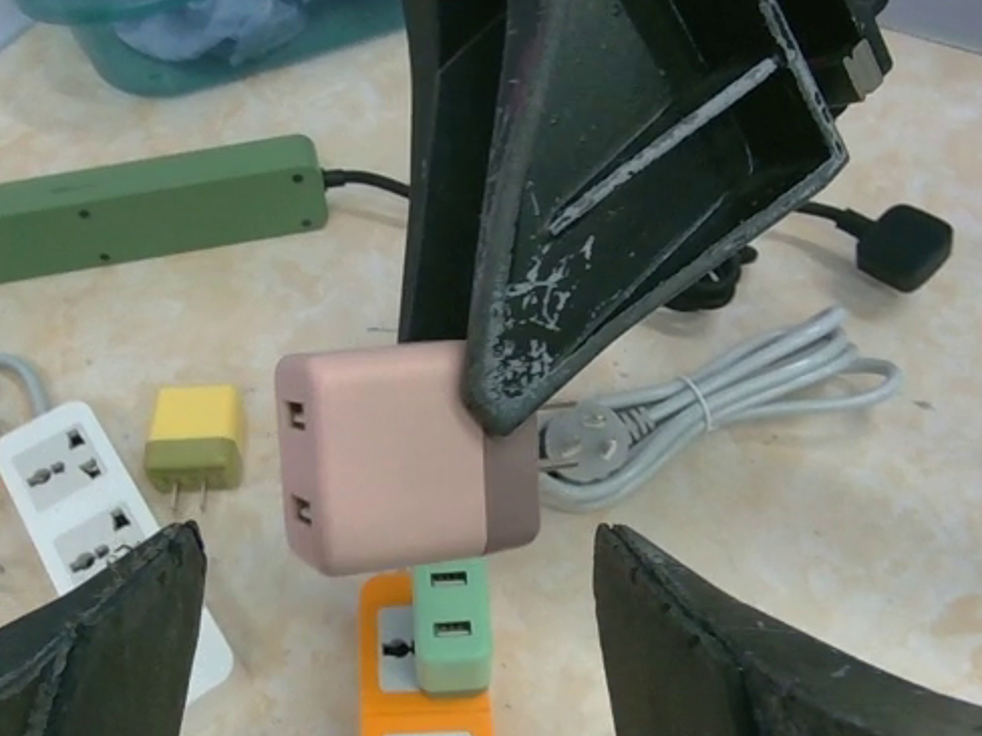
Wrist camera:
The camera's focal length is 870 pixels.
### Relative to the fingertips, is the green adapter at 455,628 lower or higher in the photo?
lower

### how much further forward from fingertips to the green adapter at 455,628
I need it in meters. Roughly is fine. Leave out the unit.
0.06

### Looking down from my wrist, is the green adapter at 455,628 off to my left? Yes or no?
no

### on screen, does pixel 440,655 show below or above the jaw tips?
below

